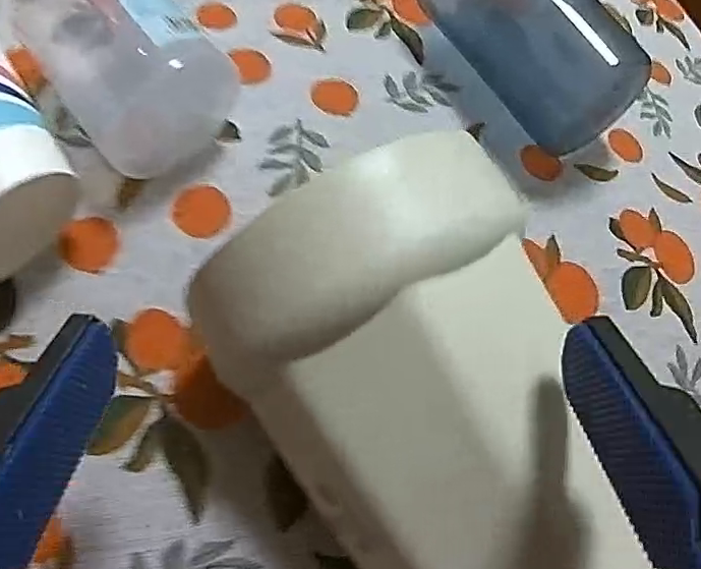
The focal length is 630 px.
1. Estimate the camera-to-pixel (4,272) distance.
about 0.178 m
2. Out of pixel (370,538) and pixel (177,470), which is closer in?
pixel (370,538)
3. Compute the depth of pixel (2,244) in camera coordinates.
about 0.164 m
